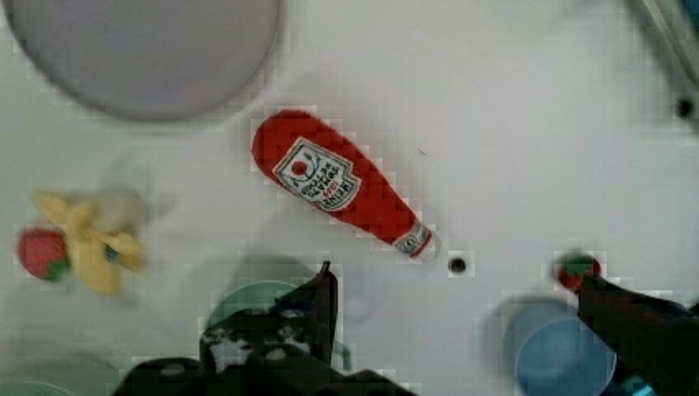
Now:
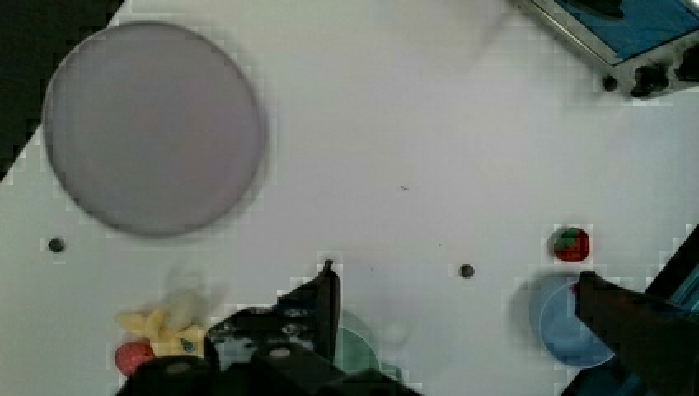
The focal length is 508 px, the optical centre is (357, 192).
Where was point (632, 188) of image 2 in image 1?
hidden
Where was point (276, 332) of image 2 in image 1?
on the gripper
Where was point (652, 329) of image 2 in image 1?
on the gripper
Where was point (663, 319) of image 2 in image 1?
on the gripper
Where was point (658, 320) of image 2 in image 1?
on the gripper
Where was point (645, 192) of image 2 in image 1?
hidden
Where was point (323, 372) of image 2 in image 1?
on the gripper
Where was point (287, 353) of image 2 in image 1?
on the gripper
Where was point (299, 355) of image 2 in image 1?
on the gripper
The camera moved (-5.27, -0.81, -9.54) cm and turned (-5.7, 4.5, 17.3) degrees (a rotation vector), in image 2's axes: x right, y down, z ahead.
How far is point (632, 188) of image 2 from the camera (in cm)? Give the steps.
Same point in image 1: hidden, so can't triangulate
Depth by eye ≈ 58.9 cm
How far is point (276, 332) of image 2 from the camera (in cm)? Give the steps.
Same point in image 1: it moves with the camera, so can't triangulate
Depth by eye ≈ 11.2 cm
